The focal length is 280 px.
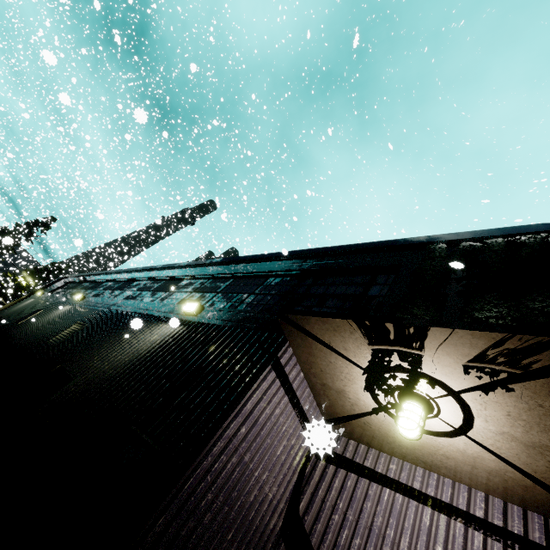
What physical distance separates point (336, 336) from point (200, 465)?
1.99m

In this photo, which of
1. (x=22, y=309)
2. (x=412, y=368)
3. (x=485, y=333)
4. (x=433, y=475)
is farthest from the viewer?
(x=22, y=309)

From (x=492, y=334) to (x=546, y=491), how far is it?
200 cm

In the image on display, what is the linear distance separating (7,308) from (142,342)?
20618mm

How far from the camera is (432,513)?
130 inches

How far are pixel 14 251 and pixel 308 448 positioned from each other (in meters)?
65.9

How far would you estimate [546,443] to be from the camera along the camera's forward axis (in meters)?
2.47

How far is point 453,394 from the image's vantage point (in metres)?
2.77

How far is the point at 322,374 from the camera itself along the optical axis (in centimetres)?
389

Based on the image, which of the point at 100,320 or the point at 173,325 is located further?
the point at 100,320

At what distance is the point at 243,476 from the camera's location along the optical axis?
10.7 feet

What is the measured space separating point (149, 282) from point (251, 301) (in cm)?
667

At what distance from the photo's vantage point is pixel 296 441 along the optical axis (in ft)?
13.2

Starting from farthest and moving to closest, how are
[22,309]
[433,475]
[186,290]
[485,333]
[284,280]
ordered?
[22,309] > [186,290] > [284,280] > [433,475] > [485,333]

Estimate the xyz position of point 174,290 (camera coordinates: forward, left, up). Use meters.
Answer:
(8.59, 3.13, -0.50)

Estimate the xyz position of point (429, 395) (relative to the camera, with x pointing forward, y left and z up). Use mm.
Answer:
(2961, -1661, -1300)

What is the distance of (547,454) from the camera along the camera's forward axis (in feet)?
8.26

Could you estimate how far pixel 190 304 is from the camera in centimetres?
614

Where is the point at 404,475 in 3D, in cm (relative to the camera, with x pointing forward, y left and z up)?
(374, -176, -273)

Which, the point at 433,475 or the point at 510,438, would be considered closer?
the point at 510,438

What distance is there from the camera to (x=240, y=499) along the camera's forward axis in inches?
126

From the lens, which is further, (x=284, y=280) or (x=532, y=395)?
(x=284, y=280)

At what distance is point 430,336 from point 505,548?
2.48 metres
